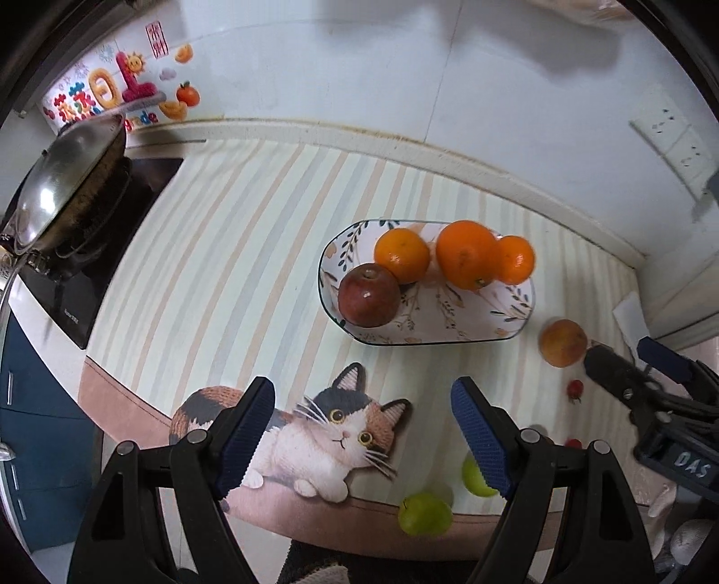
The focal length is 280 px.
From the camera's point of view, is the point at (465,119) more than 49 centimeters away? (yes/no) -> no
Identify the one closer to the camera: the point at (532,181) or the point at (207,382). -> the point at (207,382)
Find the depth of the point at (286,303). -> 32.2 centimeters
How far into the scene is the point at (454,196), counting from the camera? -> 39.4 centimeters
